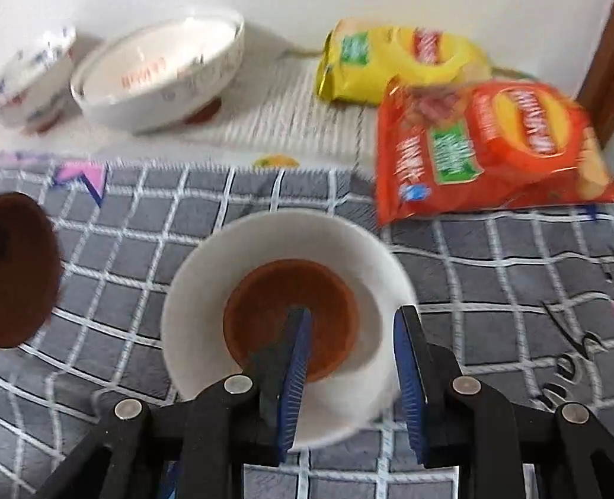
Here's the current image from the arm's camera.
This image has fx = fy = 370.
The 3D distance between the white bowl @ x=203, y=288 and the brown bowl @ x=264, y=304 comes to 3 cm.
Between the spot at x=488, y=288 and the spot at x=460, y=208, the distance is 6 cm.
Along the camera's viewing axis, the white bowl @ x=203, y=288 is 19 cm out.
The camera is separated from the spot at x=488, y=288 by 22 cm.
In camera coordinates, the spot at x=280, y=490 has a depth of 17 cm.
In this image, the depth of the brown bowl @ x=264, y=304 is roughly 20 cm.
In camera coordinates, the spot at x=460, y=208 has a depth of 23 cm.
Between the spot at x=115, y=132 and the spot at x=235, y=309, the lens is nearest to the spot at x=235, y=309.
